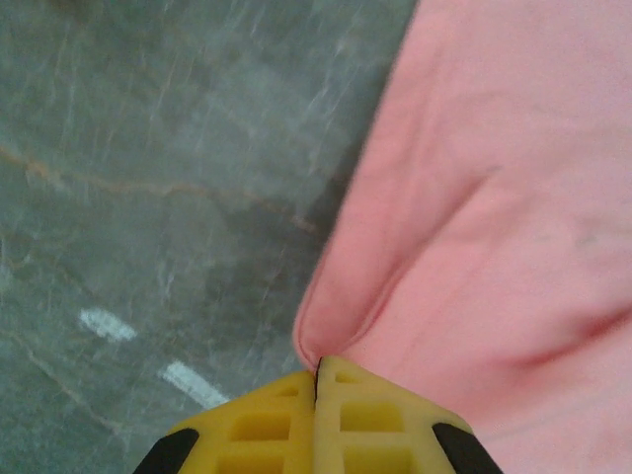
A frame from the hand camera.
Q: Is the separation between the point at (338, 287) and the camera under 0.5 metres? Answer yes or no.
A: Yes
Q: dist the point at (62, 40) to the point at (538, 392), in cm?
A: The distance is about 28.0 centimetres.
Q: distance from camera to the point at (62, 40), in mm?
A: Around 168 millimetres.
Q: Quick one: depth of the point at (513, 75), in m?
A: Estimated at 0.192 metres.
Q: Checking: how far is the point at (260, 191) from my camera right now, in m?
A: It's 0.181 metres away.
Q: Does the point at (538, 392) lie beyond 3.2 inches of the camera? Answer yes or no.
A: Yes
